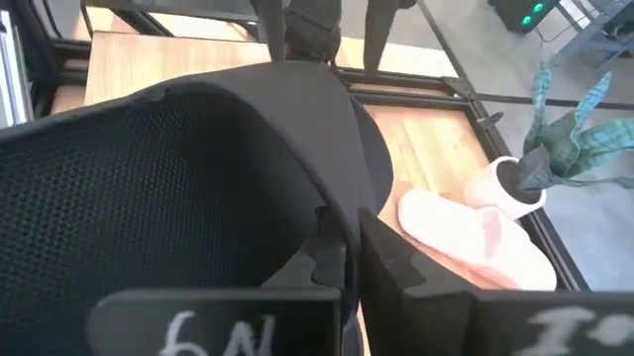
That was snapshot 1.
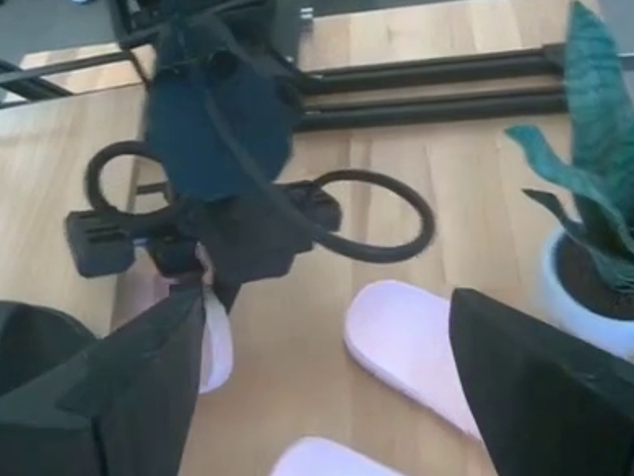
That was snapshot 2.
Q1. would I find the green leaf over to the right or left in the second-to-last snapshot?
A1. right

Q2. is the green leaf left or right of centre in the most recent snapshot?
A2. right

